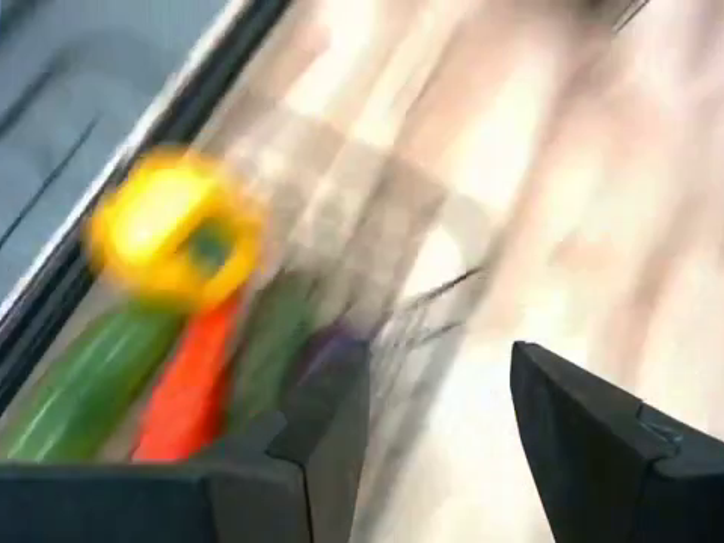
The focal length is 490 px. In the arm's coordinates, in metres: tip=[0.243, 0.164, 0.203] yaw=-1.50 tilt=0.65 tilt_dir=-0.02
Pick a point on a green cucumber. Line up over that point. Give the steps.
Green cucumber: pixel (59, 429)
Going straight down, the gripper lands at: (393, 402)
Gap right in the picture ~ -0.179 m
Gap up in the picture ~ -0.015 m
Picture right, in the arm's axes = (cos(yaw), sin(yaw)) = (cos(-1.50), sin(-1.50)) = (0.071, -0.997)
Picture up, in the arm's axes = (-sin(yaw), cos(yaw)) = (0.997, 0.071)
Move = gap right * picture right + gap up * picture up = -0.179 * (0.071, -0.997) + (-0.015) * (0.997, 0.071) = (-0.028, 0.177) m
Target = tip + move = (0.243, 0.164) + (-0.028, 0.177) = (0.215, 0.341) m
Length of the move = sqrt((-0.028)**2 + 0.177**2) = 0.179 m
Lined up before the move (within 0.02 m)? 0.179 >= 0.02, so no
